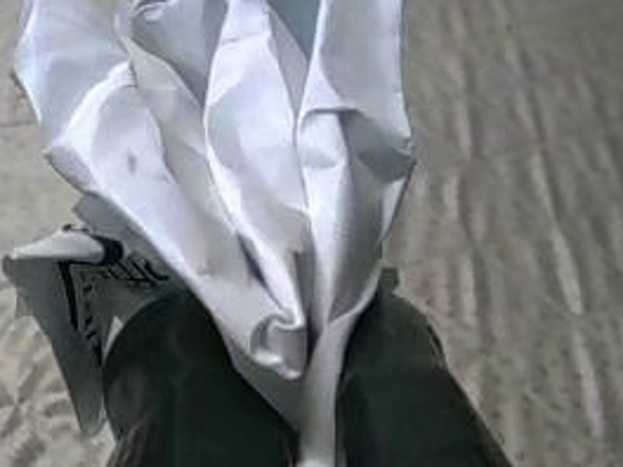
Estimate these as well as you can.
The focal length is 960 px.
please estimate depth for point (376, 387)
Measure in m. about 0.07 m
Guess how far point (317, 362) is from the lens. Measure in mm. about 76 mm
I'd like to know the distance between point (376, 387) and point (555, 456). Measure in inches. about 21 in
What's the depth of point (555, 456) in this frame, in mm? about 583 mm
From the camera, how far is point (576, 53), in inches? about 42 in
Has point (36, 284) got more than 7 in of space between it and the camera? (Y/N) N
